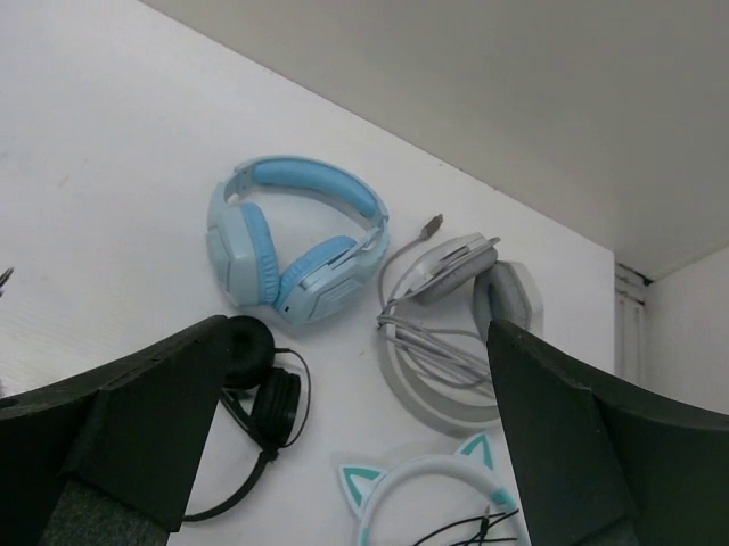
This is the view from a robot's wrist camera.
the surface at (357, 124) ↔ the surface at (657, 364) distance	58.8 cm.
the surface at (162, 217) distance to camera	49.9 cm.
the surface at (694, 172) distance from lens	58.9 cm.
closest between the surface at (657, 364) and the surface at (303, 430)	The surface at (303, 430).
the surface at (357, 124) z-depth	67.5 cm.
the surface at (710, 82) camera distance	50.0 cm.
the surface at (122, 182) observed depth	50.2 cm.
